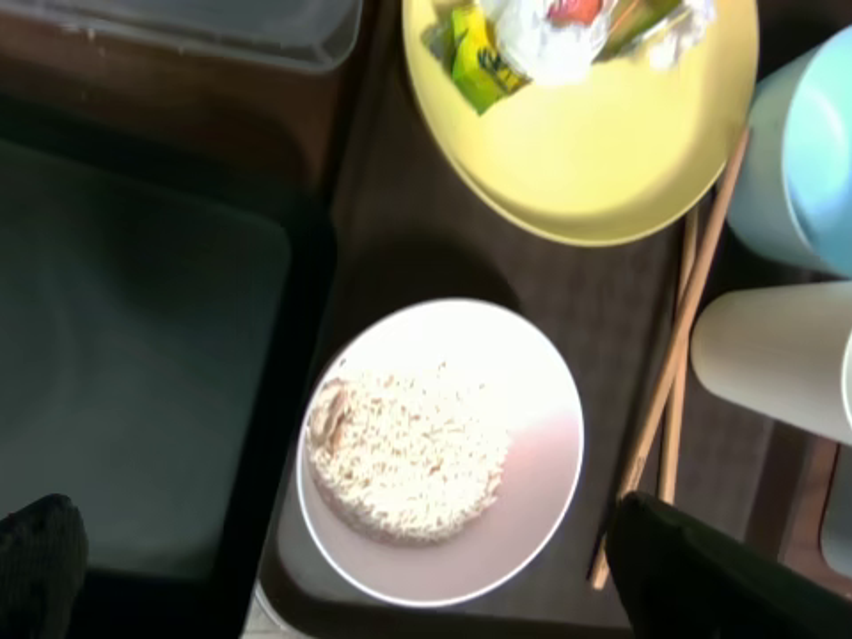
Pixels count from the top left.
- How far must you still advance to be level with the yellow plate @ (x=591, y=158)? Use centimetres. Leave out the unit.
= 21.3
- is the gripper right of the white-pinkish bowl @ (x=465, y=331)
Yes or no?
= no
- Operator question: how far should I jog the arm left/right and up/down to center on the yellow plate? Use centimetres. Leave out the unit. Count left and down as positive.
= [-12.1, -2.0]
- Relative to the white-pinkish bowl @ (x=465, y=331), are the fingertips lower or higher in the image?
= lower
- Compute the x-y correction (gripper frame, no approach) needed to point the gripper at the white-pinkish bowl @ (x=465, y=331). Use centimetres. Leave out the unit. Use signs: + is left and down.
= [-5.5, 4.3]
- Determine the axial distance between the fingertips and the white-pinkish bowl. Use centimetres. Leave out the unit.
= 15.4
